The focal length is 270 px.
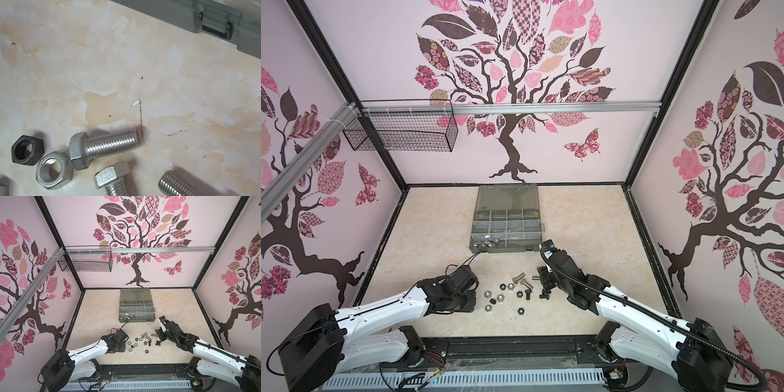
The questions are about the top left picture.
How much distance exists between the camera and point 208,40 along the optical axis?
0.231 m

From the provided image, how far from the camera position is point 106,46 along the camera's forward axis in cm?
26.3

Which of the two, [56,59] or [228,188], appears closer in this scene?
[228,188]

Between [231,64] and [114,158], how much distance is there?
0.401ft

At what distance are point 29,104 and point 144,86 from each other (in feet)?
0.348

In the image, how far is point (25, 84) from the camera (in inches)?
10.90

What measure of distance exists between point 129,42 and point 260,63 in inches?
4.76

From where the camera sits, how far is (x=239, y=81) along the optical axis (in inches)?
8.36

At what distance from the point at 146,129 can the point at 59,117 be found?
0.079 metres

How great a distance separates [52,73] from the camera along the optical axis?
27.2 centimetres

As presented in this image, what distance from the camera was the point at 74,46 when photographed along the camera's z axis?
0.897ft

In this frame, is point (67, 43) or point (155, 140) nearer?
point (155, 140)

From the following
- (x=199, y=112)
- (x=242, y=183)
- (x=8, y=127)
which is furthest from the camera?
(x=8, y=127)

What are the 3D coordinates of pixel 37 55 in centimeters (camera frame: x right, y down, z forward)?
(-8.6, -4.0, 28.3)

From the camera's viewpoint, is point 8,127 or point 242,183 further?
point 8,127

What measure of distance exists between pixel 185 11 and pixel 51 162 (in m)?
0.155

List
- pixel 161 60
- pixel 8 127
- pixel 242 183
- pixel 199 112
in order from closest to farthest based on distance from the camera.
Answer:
pixel 242 183, pixel 199 112, pixel 161 60, pixel 8 127

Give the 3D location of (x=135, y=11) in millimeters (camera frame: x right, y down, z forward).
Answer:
(6, -80, 264)

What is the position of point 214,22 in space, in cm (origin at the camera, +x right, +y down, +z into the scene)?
(6.4, -5.4, 19.4)

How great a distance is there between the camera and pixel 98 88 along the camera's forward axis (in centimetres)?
25.2

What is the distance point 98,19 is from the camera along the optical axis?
10.82 inches

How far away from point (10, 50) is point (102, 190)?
16.1 centimetres

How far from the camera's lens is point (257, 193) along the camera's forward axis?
0.612ft
